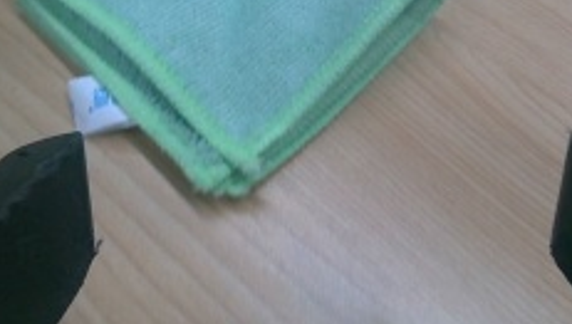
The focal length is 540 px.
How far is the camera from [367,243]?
0.171m

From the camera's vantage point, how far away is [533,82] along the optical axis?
0.656 feet

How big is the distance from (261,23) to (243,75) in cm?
2.1

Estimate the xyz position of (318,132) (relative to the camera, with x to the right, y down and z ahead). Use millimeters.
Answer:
(11, -11, 188)

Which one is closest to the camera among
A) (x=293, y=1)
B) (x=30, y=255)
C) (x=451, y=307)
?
(x=30, y=255)

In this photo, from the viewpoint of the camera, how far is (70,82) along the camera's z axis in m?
0.185

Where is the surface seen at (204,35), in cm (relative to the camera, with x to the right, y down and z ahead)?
(-2.8, -4.3, 17.8)

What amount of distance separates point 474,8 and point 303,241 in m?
0.121

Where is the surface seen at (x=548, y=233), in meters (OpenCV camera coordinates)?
(0.083, 0.023, 0.174)

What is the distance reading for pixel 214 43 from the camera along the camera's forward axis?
0.583ft

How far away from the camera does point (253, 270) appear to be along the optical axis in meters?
0.166

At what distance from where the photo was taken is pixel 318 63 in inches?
7.00

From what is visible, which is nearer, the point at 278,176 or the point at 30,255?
the point at 30,255

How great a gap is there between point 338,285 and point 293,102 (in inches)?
2.31

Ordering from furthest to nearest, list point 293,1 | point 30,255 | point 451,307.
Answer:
point 293,1 → point 451,307 → point 30,255

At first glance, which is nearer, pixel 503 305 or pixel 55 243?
pixel 55 243

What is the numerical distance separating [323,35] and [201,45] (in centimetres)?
4.1

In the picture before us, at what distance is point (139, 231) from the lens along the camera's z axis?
0.170m

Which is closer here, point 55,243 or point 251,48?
point 55,243

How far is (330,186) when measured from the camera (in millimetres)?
179

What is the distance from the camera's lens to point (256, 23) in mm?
181

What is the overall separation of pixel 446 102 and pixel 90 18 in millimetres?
129

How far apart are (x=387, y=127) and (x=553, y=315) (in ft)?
0.251
